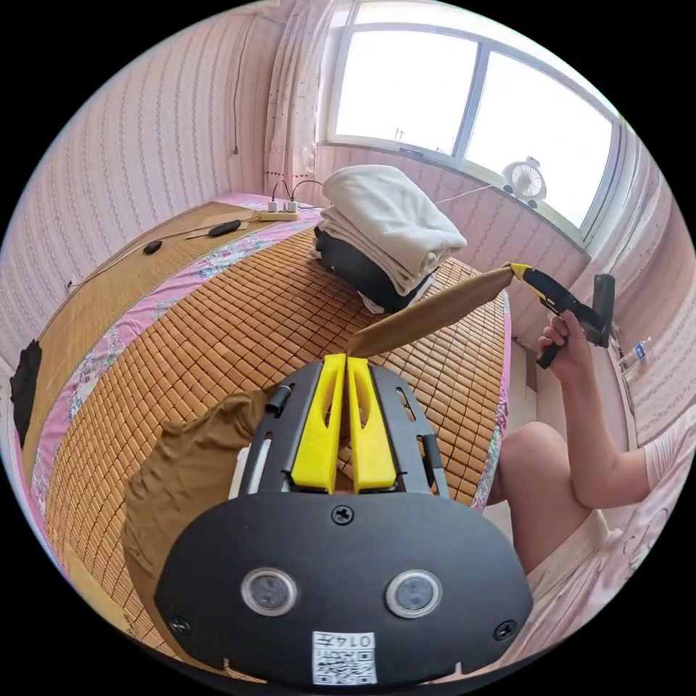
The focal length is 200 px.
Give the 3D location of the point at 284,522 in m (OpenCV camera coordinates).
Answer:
(-0.018, 0.045, 0.042)

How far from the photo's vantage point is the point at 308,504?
4.7 centimetres

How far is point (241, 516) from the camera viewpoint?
0.134ft

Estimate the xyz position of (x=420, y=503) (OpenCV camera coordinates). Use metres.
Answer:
(0.020, 0.042, 0.047)

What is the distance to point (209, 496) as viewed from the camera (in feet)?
0.682

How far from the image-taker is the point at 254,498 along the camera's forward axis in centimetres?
4.7

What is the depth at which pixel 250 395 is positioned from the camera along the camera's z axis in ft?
0.998

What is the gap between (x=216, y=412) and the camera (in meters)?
0.269

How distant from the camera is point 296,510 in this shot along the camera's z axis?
0.045m

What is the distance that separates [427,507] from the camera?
0.046 metres

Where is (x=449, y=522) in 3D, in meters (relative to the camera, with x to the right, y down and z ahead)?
(0.027, 0.047, 0.041)

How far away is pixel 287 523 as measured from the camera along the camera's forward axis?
42mm
